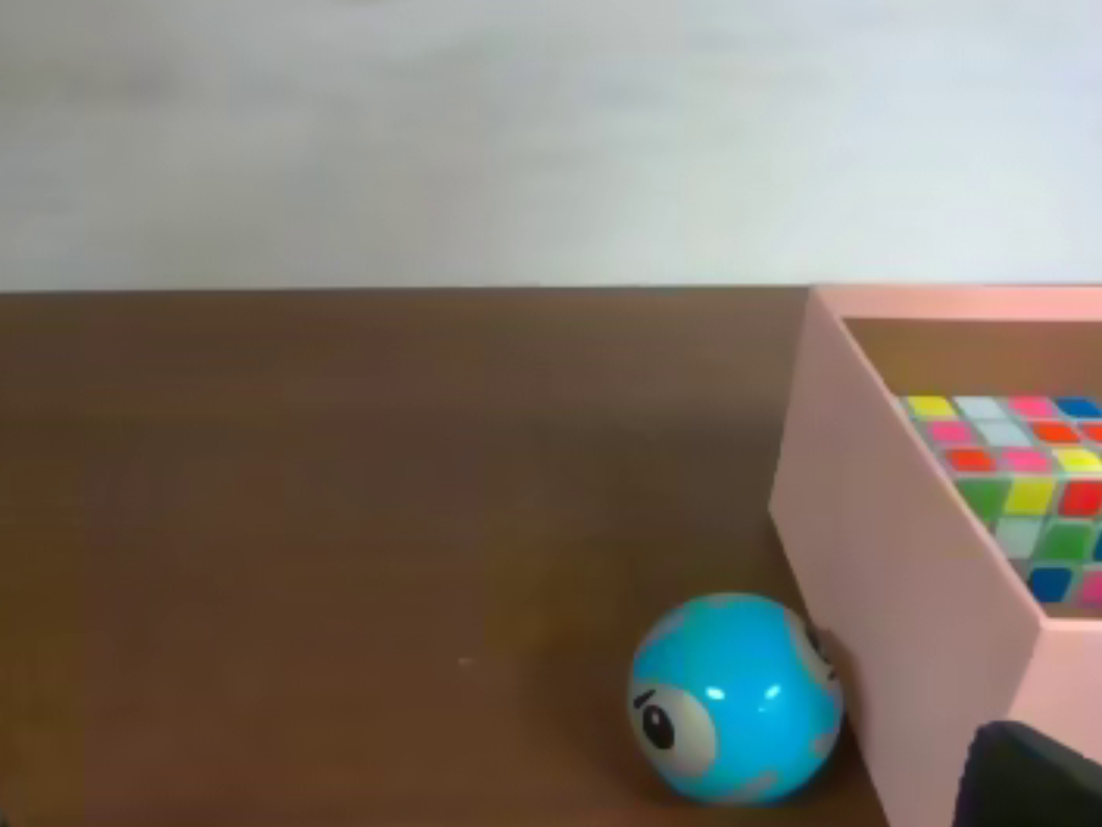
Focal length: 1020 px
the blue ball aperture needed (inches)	2.3
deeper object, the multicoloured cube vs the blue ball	multicoloured cube
